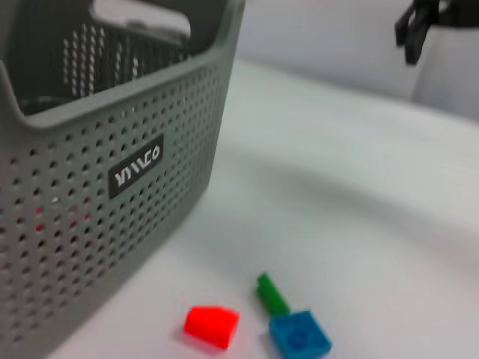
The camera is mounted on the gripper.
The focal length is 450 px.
camera range to the dark red block at (213, 324):
29.6 cm
real length of the dark red block at (213, 324):
3.2 cm
the green block at (268, 295) maximum length:
3.2 cm
farther of the grey-green storage bin and the green block at (268, 295):
The green block
the dark red block at (213, 324) distance from the green block at (268, 295):
5.1 cm
